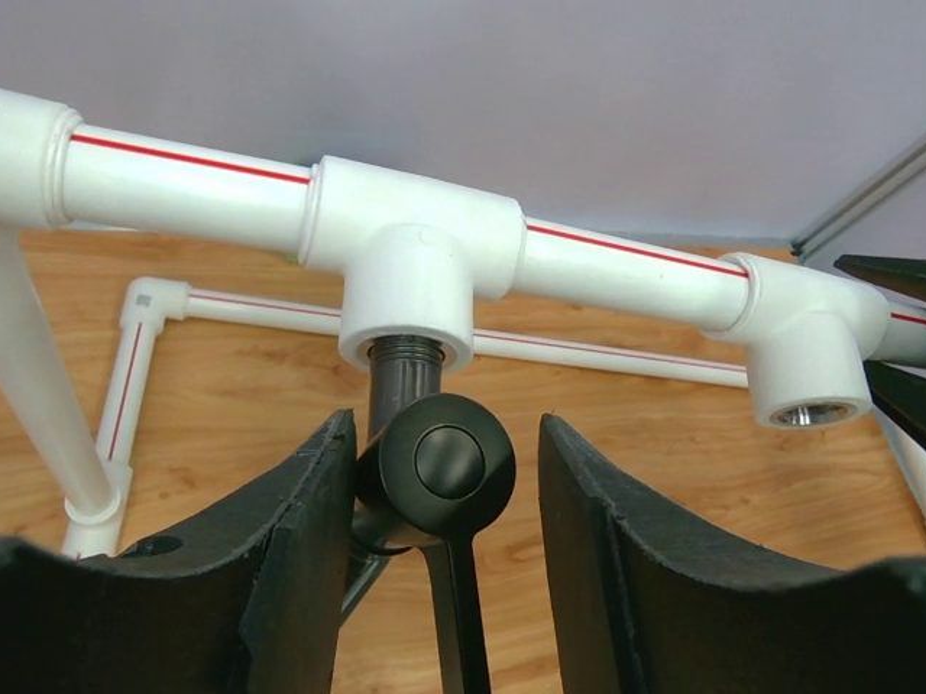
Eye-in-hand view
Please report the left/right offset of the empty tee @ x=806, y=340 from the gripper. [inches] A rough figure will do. Looks like 5 inches right.
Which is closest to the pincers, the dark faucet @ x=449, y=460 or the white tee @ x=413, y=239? The dark faucet sits closer.
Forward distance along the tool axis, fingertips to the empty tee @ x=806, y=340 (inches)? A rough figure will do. Around 2 inches forward.
